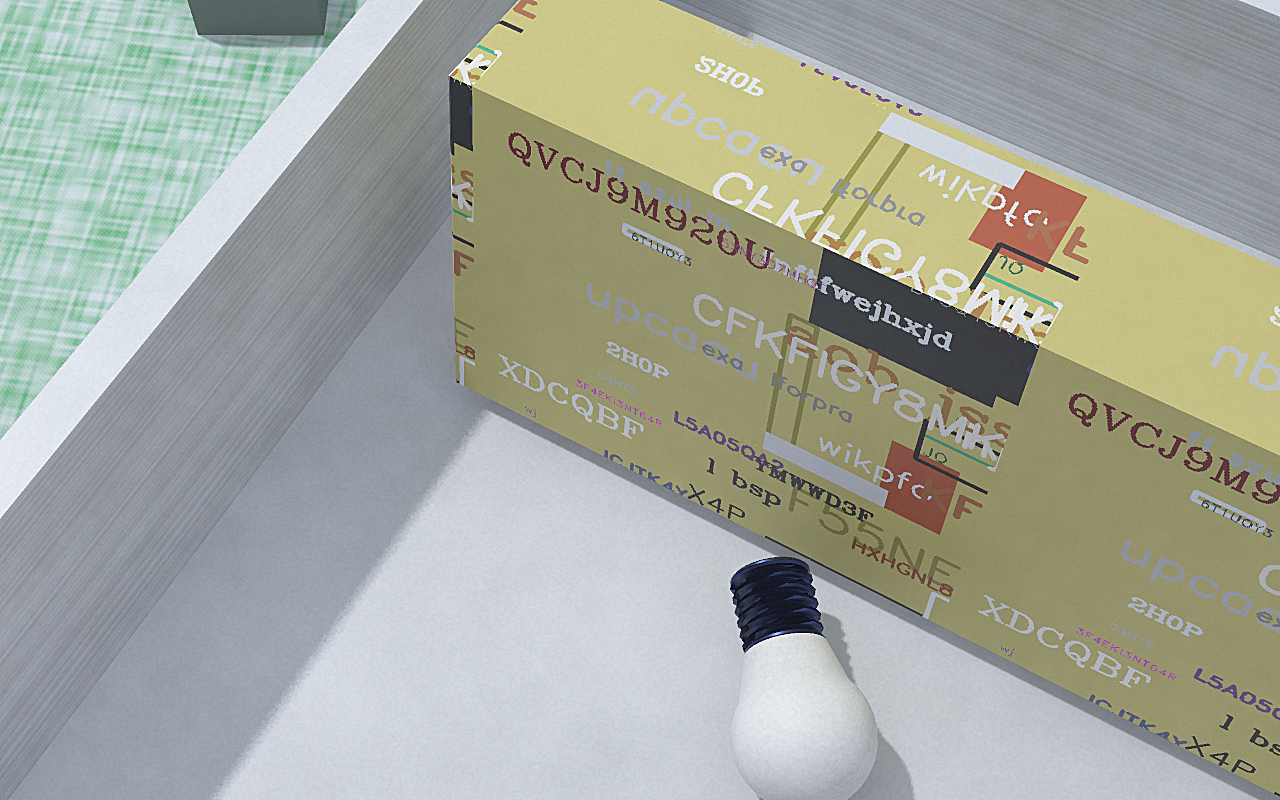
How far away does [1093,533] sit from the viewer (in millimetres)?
359

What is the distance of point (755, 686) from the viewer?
382 mm

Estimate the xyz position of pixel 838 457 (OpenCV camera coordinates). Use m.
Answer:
(0.038, 0.011, 0.383)

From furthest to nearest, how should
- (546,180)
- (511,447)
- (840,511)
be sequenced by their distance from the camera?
(511,447) → (840,511) → (546,180)

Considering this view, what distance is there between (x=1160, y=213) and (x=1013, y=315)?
142 mm

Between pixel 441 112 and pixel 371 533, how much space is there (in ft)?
0.305

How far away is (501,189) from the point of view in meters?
0.378

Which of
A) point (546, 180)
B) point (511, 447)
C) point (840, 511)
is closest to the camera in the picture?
point (546, 180)

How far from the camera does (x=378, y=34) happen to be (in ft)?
1.307

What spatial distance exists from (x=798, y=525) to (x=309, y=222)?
0.117 metres

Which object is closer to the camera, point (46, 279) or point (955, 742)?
point (955, 742)

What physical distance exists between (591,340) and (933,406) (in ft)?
0.248

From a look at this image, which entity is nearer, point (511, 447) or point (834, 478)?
point (834, 478)

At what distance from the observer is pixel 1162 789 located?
15.47 inches

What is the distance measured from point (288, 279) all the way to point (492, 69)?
2.75 inches

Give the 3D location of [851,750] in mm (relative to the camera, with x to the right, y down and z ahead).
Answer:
(40, 66, 373)

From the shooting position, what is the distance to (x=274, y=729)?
401mm

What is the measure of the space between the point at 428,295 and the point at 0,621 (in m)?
0.131

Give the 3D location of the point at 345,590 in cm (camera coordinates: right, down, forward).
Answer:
(-6.2, 4.0, 41.6)

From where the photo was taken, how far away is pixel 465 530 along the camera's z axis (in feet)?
1.388

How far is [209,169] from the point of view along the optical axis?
475 mm

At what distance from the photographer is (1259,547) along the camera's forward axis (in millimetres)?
339

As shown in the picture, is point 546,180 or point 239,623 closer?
point 546,180
